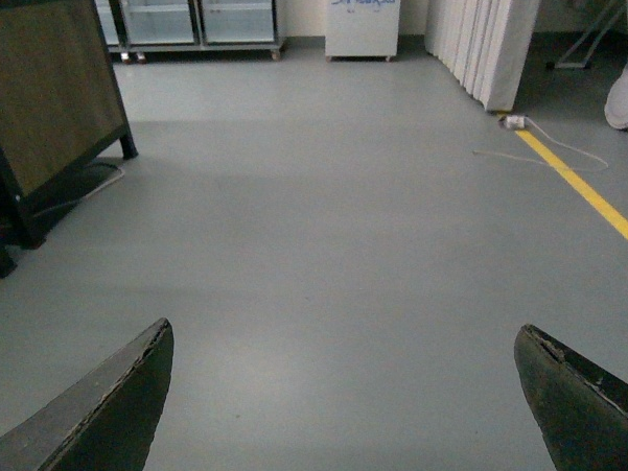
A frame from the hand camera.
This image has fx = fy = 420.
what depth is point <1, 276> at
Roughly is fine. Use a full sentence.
The depth of point <1, 276> is 100cm.
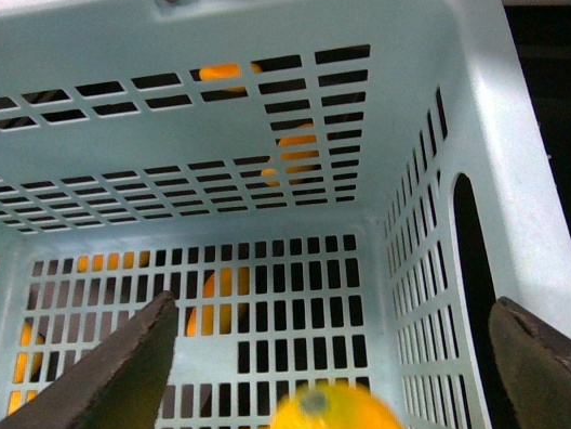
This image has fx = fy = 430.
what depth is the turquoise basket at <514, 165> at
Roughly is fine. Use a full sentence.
The depth of the turquoise basket at <514, 165> is 13cm.
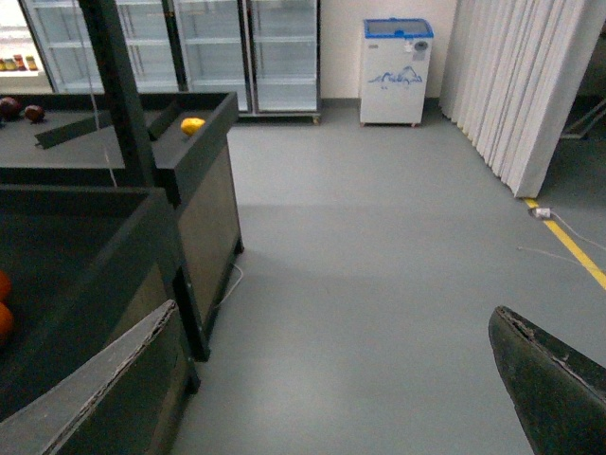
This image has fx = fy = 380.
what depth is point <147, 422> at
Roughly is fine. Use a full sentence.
The depth of point <147, 422> is 8cm.
